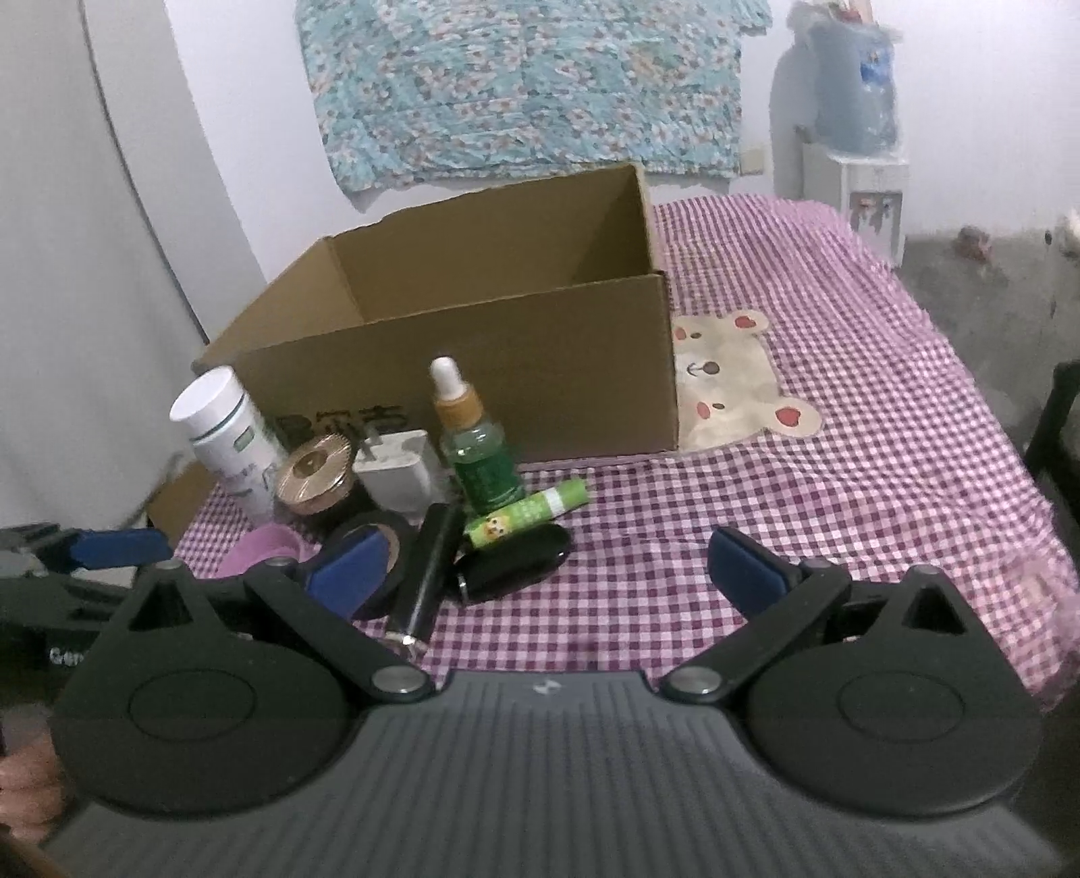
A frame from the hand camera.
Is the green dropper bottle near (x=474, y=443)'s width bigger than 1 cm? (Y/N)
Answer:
Y.
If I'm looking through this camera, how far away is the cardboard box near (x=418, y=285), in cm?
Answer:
48.1 cm.
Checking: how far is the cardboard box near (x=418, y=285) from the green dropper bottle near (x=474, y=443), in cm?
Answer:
28.9 cm.
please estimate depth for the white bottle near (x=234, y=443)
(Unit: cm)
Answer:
28.5 cm.
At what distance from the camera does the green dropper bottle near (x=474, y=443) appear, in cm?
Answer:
25.8 cm.
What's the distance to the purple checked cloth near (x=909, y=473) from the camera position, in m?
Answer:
0.262 m.
